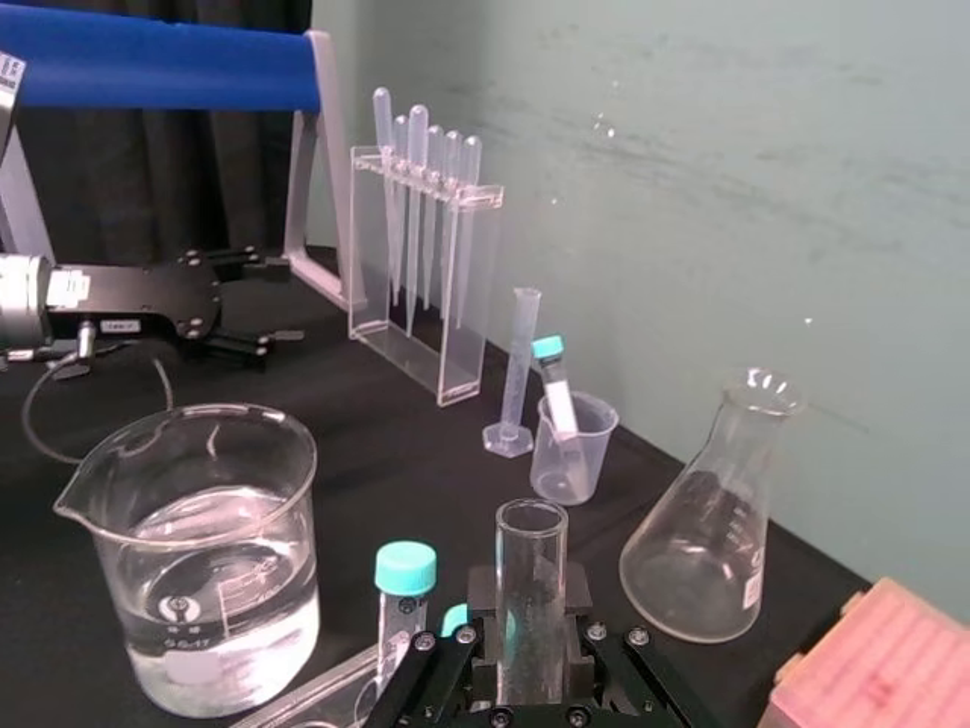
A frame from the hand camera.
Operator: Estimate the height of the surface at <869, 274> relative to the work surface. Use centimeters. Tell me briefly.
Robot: Relative to the work surface, the height of the surface at <869, 274> is 12.4 centimeters.
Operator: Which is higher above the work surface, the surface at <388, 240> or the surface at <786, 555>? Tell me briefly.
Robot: Of the surface at <388, 240> and the surface at <786, 555>, the surface at <388, 240> is higher.
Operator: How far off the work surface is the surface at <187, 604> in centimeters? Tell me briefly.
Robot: The surface at <187, 604> is 8.5 centimeters above the work surface.
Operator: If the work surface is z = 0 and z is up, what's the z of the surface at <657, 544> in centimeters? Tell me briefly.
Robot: Measured up from the work surface, the surface at <657, 544> is at 4.6 centimeters.
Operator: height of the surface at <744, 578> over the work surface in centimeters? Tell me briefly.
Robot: The surface at <744, 578> is 4.8 centimeters above the work surface.
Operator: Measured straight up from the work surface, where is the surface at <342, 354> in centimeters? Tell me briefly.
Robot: Measured up from the work surface, the surface at <342, 354> is at 0.0 centimeters.
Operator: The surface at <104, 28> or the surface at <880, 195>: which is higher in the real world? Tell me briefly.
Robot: Of the surface at <104, 28> and the surface at <880, 195>, the surface at <104, 28> is higher.
